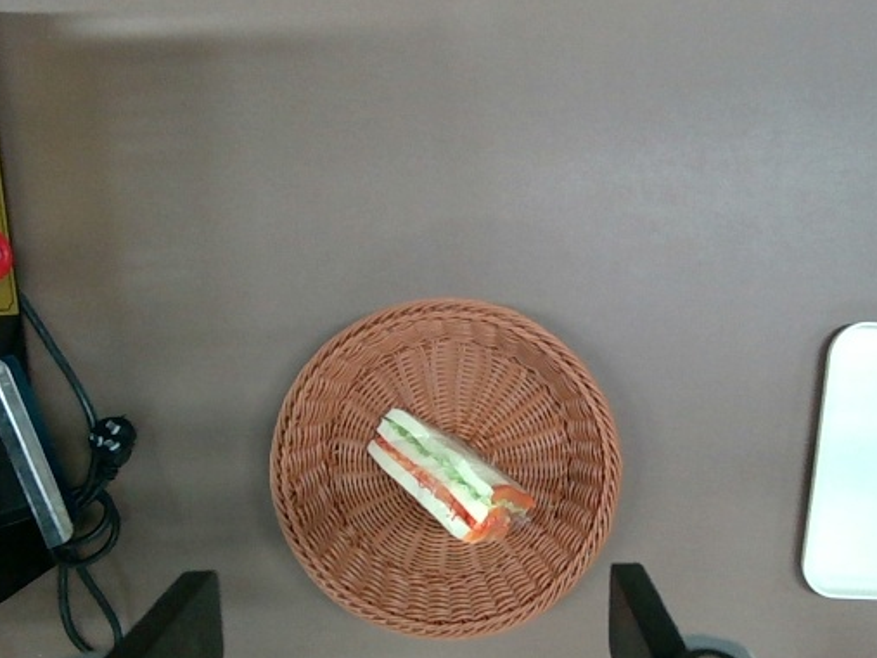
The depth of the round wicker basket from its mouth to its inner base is 42 millimeters.
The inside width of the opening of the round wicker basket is 274 millimeters.
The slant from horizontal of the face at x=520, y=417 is 1°.
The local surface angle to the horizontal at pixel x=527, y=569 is 49°.
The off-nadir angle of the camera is 6°.
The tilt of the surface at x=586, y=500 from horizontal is 53°.
